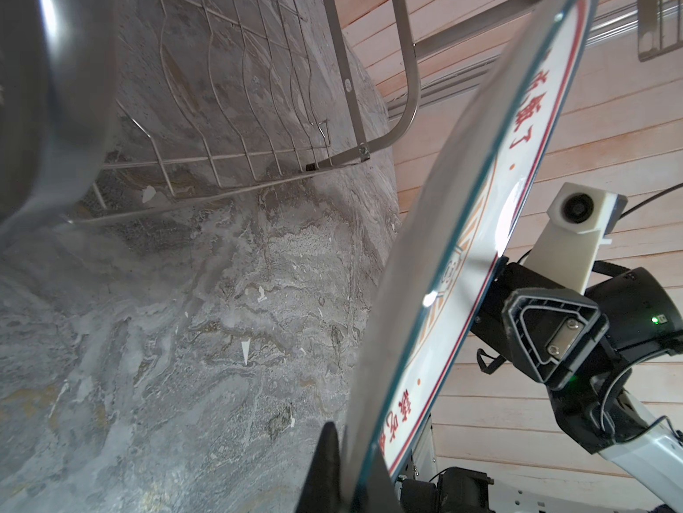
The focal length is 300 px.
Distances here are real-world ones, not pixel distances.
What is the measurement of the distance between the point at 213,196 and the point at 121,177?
6.2 centimetres

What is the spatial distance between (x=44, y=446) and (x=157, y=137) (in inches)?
6.76

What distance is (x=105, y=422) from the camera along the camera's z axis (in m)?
0.158

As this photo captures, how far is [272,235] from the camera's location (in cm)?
29.9

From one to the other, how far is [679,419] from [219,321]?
846 millimetres

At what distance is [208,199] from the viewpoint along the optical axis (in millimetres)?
234

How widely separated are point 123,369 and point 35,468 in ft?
0.157

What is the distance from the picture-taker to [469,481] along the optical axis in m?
0.428

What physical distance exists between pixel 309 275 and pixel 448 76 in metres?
0.626

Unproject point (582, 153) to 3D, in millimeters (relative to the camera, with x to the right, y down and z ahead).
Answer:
(517, -206, 623)

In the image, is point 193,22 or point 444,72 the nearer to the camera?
point 193,22

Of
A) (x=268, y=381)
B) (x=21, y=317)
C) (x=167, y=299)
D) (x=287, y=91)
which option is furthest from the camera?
(x=287, y=91)

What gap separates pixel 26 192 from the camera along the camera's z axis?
65 millimetres

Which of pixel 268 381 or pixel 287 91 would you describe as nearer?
pixel 268 381

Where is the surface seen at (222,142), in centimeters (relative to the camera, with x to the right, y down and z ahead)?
(-10.0, -8.9, 25.7)

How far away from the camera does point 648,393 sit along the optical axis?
56.1 centimetres

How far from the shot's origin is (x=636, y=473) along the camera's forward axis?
278 mm

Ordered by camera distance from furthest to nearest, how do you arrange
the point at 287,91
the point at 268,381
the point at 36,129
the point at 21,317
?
the point at 287,91 → the point at 268,381 → the point at 21,317 → the point at 36,129

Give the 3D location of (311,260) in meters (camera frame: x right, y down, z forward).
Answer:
(-0.035, 0.006, 0.353)

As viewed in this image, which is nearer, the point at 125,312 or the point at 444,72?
the point at 125,312

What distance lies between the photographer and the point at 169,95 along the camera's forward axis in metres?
0.220

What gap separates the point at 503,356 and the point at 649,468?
0.691 feet

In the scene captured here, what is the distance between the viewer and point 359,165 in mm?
532
